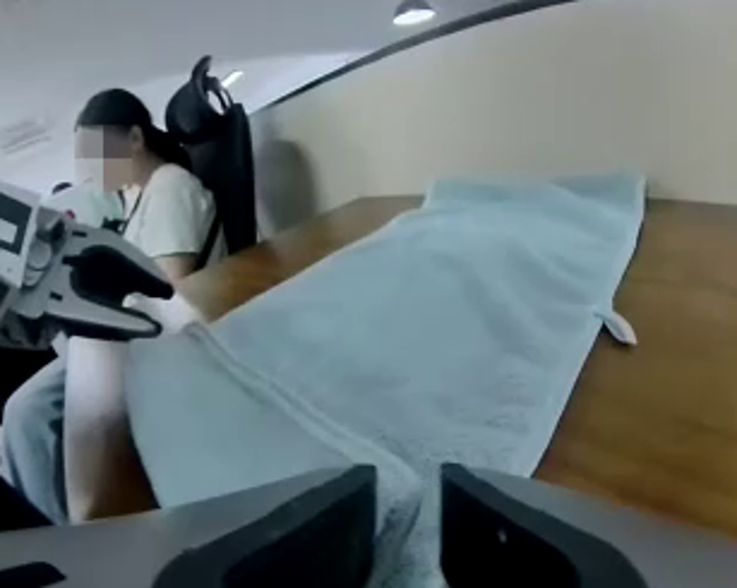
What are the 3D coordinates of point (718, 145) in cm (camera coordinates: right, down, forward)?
(37.5, -16.2, 27.3)

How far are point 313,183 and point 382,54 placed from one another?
0.377m

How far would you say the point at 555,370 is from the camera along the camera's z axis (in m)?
0.177

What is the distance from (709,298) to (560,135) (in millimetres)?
311

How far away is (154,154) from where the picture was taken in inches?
32.26

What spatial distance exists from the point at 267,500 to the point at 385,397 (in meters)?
0.110

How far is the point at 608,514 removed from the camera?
0.064 m

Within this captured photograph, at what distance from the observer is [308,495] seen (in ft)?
0.278

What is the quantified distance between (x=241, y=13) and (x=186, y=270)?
13.984ft

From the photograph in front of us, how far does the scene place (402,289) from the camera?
0.973ft

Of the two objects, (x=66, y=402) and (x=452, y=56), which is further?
(x=452, y=56)

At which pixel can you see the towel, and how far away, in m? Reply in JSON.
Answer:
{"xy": [430, 306], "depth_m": 0.258}

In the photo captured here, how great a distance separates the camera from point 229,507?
0.245 feet

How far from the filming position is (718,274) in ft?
0.655

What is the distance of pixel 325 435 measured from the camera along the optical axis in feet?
0.539

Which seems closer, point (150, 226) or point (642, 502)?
point (642, 502)

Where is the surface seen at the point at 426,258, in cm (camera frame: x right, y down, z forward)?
(5.4, -3.4, 33.8)

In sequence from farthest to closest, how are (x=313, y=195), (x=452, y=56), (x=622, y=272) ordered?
(x=313, y=195) > (x=452, y=56) > (x=622, y=272)
